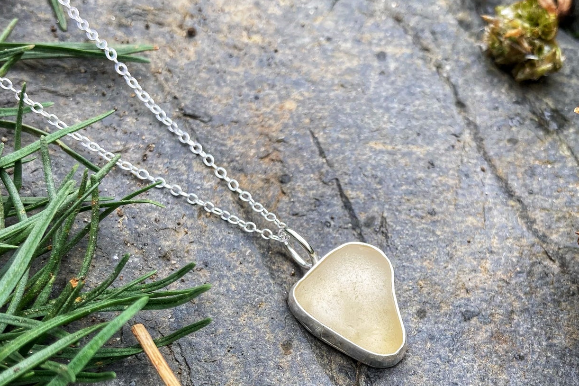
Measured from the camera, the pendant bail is 14.1 cm away.
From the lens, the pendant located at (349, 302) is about 13.8 cm away.
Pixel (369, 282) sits 13.8 cm from the camera.
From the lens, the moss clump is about 15.5 cm away.
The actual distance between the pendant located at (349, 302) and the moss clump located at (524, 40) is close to 5.1 cm.
